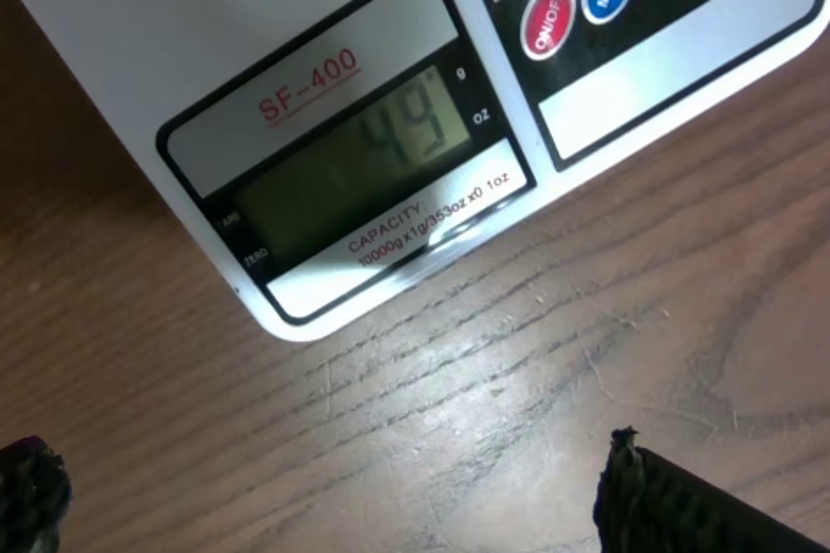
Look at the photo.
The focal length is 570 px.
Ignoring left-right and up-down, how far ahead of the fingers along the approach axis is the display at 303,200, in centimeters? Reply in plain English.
Along the tool axis, the display at 303,200 sits beyond the tool tip by 5.3 cm.

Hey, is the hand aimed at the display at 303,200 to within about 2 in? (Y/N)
Y

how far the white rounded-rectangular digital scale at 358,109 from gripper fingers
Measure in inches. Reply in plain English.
The distance from the fingertips to the white rounded-rectangular digital scale at 358,109 is 3.0 in.

